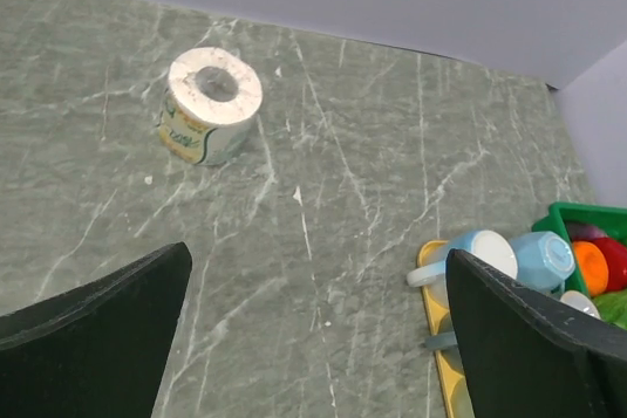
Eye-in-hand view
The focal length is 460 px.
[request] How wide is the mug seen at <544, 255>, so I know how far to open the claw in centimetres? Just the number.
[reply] 7.2
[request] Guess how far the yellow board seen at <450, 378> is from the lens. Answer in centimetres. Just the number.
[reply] 55.5
